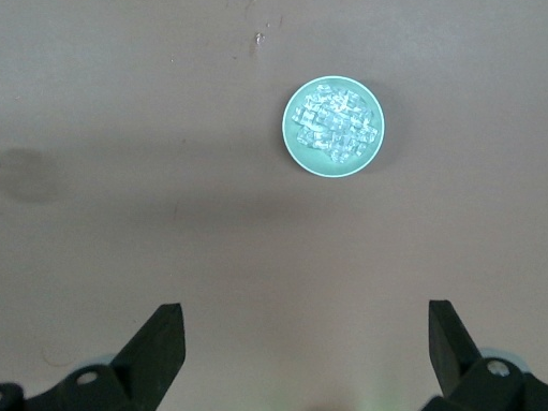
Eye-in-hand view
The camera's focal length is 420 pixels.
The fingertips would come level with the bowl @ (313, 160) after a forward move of 16.6 in.
